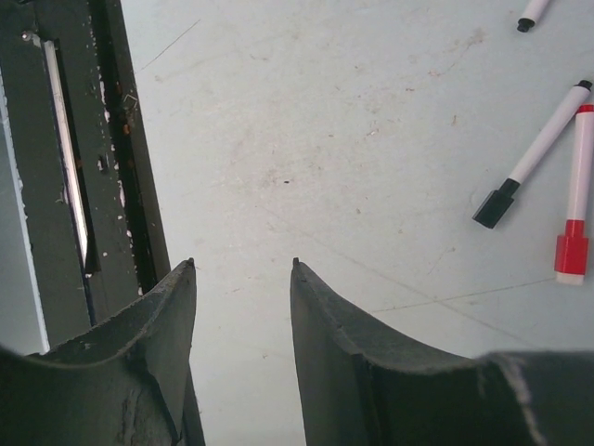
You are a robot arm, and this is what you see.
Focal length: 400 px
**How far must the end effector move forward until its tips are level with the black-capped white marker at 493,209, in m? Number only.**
0.089

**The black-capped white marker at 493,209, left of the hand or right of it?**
right

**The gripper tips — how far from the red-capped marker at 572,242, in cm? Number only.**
22.5

